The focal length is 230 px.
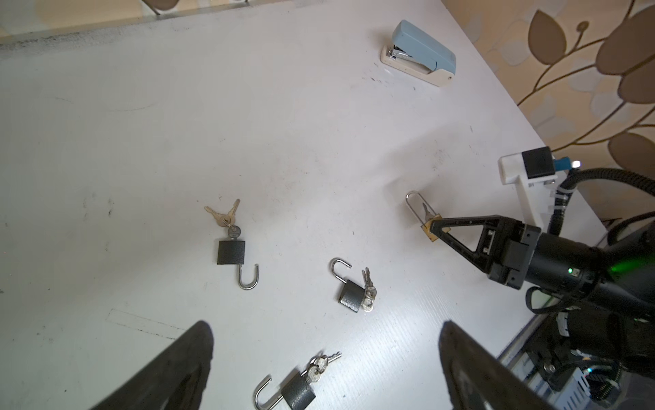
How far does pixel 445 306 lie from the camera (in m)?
0.349

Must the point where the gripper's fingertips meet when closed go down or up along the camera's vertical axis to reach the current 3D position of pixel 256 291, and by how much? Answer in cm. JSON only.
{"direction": "down", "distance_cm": 5.4}

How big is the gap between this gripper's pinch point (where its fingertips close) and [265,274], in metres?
0.229

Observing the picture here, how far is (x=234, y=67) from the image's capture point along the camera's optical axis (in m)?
0.387

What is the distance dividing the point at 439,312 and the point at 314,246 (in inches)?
8.32

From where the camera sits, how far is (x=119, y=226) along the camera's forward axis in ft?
0.928

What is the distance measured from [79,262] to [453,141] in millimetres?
595

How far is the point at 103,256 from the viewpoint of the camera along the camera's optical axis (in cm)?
27.0

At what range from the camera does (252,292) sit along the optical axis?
0.968 feet

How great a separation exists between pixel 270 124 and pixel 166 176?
164mm

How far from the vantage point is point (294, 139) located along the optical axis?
0.373 metres

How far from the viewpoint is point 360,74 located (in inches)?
17.60

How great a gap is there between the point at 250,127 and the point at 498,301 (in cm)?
47.9

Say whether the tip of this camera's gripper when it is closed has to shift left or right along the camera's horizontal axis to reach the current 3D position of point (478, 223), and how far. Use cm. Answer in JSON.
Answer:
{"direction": "right", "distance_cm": 18.4}

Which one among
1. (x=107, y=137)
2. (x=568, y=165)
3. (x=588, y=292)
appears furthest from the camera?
(x=107, y=137)

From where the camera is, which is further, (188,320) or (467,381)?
(188,320)

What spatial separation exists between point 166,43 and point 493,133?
633mm

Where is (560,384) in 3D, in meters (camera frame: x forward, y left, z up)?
(0.345, -0.354, -0.253)

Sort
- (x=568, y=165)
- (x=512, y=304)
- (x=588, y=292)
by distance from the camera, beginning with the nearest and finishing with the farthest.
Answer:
(x=588, y=292) < (x=568, y=165) < (x=512, y=304)

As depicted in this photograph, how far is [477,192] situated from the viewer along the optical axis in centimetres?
42.7

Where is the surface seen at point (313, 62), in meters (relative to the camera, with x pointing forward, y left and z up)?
(0.429, 0.026, 0.251)

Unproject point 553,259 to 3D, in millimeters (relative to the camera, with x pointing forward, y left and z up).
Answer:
(235, -234, -52)

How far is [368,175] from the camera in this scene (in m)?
0.385

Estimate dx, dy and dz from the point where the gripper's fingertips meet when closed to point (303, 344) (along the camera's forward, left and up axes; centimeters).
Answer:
(19.7, 2.9, -11.5)

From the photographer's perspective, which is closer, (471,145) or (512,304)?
(512,304)

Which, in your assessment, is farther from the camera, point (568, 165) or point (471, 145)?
point (471, 145)

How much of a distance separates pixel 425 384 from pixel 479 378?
1.025ft
